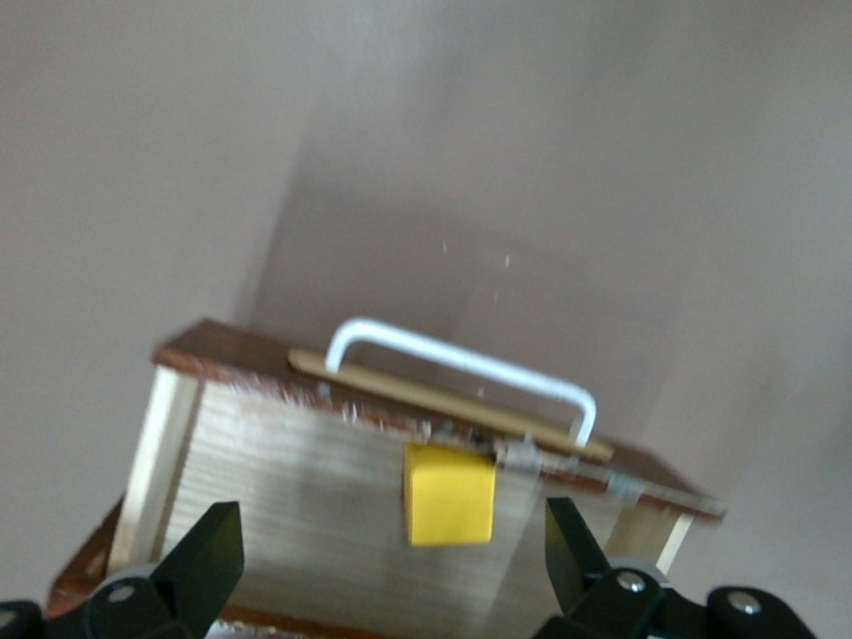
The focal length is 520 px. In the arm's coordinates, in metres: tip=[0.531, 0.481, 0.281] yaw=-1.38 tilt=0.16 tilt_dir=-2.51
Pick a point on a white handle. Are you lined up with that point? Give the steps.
White handle: pixel (360, 329)
Going straight down, the gripper lands at: (389, 306)
Error right in the image ≈ -0.016 m
Error up in the image ≈ 0.022 m (measured parallel to the ground, though from here the point appears below the landing spot)
Image right, in the arm's axes = (cos(yaw), sin(yaw)) = (cos(-1.38), sin(-1.38)) = (0.190, -0.982)
Image up, in the arm's axes = (-sin(yaw), cos(yaw)) = (0.982, 0.190)
Move = error right × image right + error up × image up = -0.016 × (0.190, -0.982) + 0.022 × (0.982, 0.190) = (0.019, 0.020) m
Target = tip + move = (0.531, 0.481) + (0.019, 0.020) = (0.550, 0.501) m
Distance to move = √(0.019² + 0.020²) = 0.028 m
Lined up (within 0.02 m)? 0.028 ≥ 0.02, so no
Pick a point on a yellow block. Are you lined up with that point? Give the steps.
Yellow block: pixel (447, 482)
Going straight down, the gripper lands at: (389, 306)
Error right in the image ≈ 0.031 m
Error up in the image ≈ -0.063 m
Image right, in the arm's axes = (cos(yaw), sin(yaw)) = (cos(-1.38), sin(-1.38)) = (0.190, -0.982)
Image up, in the arm's axes = (-sin(yaw), cos(yaw)) = (0.982, 0.190)
Move = error right × image right + error up × image up = 0.031 × (0.190, -0.982) + (-0.063) × (0.982, 0.190) = (-0.056, -0.042) m
Target = tip + move = (0.531, 0.481) + (-0.056, -0.042) = (0.475, 0.439) m
Distance to move = √((-0.056)² + (-0.042)²) = 0.070 m
Lined up (within 0.02 m)? 0.070 ≥ 0.02, so no
